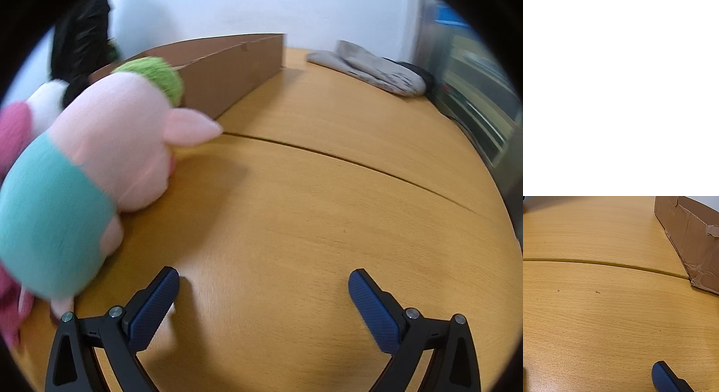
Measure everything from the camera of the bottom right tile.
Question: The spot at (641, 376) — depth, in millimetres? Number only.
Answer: 110

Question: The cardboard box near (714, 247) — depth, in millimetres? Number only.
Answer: 156

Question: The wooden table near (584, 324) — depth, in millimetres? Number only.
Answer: 134

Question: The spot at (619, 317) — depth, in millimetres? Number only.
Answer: 146

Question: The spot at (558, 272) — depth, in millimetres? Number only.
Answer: 178

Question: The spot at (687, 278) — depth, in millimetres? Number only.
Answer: 215

